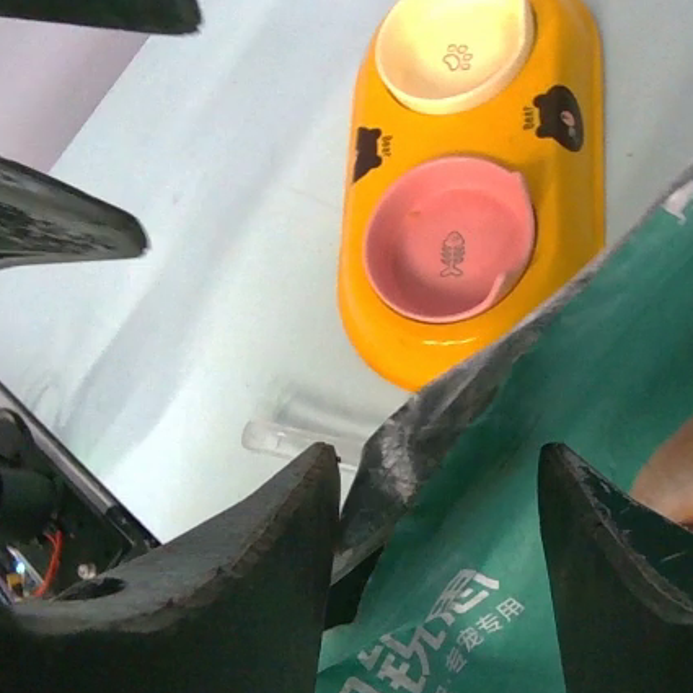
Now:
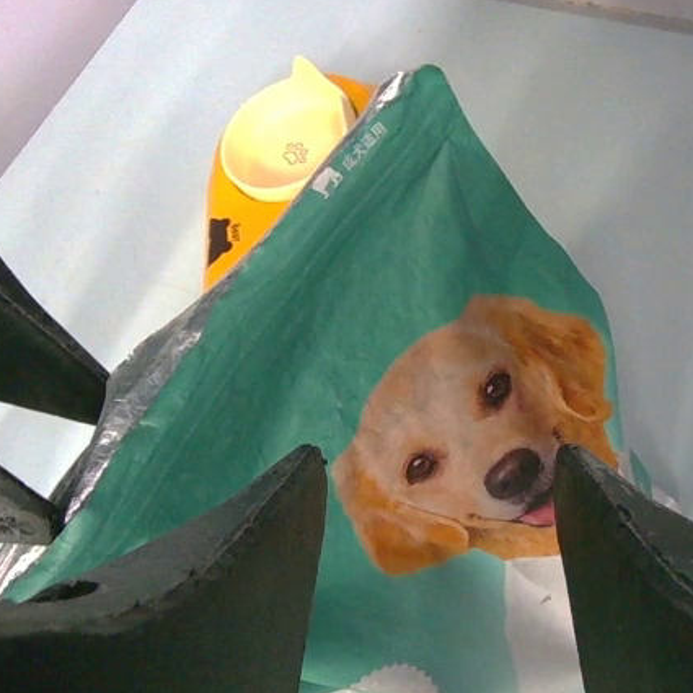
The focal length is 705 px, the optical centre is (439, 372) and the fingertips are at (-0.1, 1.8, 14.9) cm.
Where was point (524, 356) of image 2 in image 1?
out of view
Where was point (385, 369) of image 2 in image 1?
[676, 427]
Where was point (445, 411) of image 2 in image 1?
out of view
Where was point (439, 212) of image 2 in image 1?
out of view
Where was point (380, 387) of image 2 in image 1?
[667, 448]
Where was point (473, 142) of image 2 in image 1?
out of view
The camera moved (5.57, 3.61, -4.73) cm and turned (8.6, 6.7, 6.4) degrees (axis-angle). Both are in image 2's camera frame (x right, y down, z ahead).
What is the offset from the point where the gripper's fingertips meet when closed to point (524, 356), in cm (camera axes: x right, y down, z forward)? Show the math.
Same point in image 1: out of view, so can't triangulate
Estimated depth: about 24.4 cm
Right of the camera = (x - centre x) * depth / focal length = (524 - 439) * 24.4 / 705 = 2.9 cm
Down from the camera = (y - centre y) * depth / focal length = (356 - 372) * 24.4 / 705 = -0.6 cm
Offset = (right, down, depth) - fingertips = (2.9, -0.6, 24.4) - (-0.1, 1.8, 14.9) = (3.0, -2.4, 9.5) cm
Between the fingers? no
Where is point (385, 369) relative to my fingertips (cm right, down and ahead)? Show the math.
Same point in image 1: (676, 427)
Lens distortion: small
Without the rotation = (676, 427) rotated by (-8.6, -6.7, -6.4) degrees = (602, 510)
Disparity in x = 602 - 385 = 217 px
Pixels from centre = 602 - 439 = 163 px
Depth = (focal length * move right - pixels from centre * move ahead) / disparity = (705 * 5.57 - 163 * (-4.73)) / 217 = (3926.85 - (-770.99)) / 217 = 4697.84 / 217 = 21.6 cm
Right of the camera = (x - centre x) * depth / focal length = (385 - 439) * 21.6 / 705 = -1.7 cm
Down from the camera = (y - centre y) * depth / focal length = (369 - 372) * 21.6 / 705 = -0.1 cm
Offset = (right, down, depth) - fingertips = (-1.7, -0.1, 21.6) - (-0.1, 1.8, 14.9) = (-1.6, -1.9, 6.7) cm
Between the fingers? no
